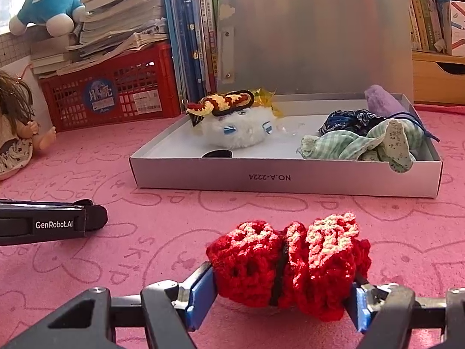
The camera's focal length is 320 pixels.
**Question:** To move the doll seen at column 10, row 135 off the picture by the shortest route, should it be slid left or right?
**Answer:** Left

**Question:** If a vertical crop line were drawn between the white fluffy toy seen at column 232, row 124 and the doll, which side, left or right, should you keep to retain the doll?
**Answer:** Left

